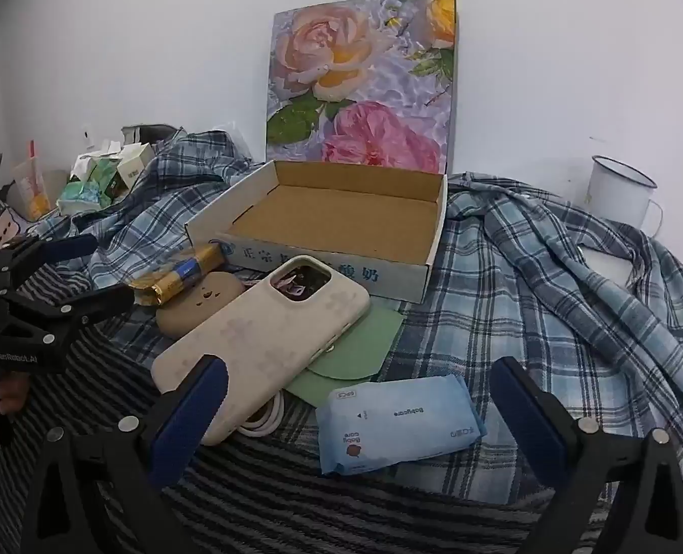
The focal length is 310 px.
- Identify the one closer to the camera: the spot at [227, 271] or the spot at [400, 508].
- The closer one is the spot at [400, 508].
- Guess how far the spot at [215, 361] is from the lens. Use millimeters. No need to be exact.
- I'd estimate 97 millimeters.
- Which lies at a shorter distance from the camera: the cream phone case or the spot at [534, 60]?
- Pretty sure it's the cream phone case.
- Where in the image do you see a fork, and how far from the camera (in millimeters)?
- I'd need a view that shows the fork, and this one doesn't.
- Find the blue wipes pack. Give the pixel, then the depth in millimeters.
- [398, 420], 137 millimeters
